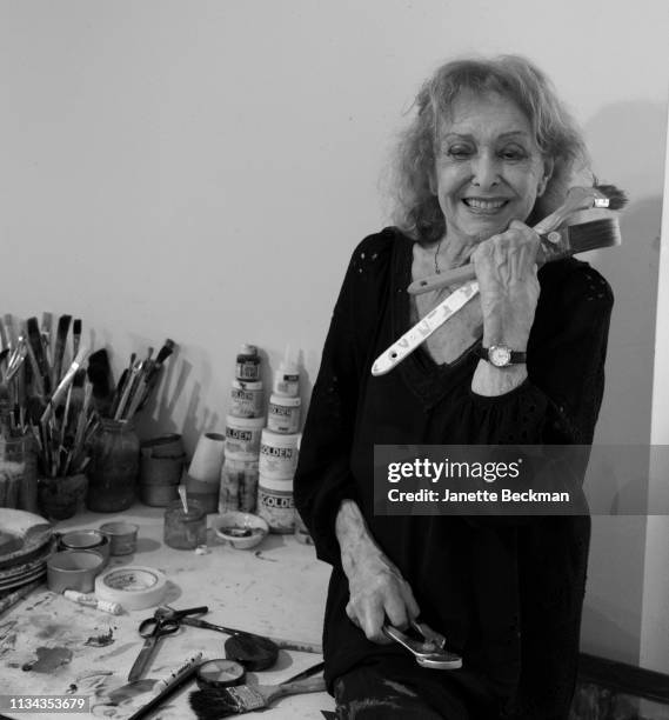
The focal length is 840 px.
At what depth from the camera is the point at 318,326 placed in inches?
54.4

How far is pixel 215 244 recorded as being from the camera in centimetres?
145

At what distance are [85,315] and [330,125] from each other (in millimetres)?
620

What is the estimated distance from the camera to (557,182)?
3.29 ft

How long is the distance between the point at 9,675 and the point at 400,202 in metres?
0.73

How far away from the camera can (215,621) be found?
42.6 inches

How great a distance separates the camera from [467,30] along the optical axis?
1193mm

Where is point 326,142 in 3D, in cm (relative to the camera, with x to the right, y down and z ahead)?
(-1, -34, 132)

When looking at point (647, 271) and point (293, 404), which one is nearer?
point (647, 271)

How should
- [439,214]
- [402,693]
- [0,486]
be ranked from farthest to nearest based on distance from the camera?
[0,486] → [439,214] → [402,693]

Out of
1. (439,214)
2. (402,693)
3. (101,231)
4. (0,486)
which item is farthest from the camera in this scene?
(101,231)

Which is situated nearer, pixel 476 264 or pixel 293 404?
pixel 476 264

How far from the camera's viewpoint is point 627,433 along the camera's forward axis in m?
1.14

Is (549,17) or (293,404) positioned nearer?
(549,17)

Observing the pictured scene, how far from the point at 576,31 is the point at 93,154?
879 mm

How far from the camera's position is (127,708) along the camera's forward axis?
883 millimetres

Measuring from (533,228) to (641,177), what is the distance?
10.4 inches

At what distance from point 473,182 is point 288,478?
0.62 metres

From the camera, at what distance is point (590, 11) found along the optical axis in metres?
1.10

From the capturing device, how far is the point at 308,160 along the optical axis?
1.34 meters

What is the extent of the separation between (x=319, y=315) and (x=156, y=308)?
1.10 feet

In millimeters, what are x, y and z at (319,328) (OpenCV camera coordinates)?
(-25, -51, 1380)

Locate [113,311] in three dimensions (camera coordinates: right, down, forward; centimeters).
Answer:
(-42, -9, 157)
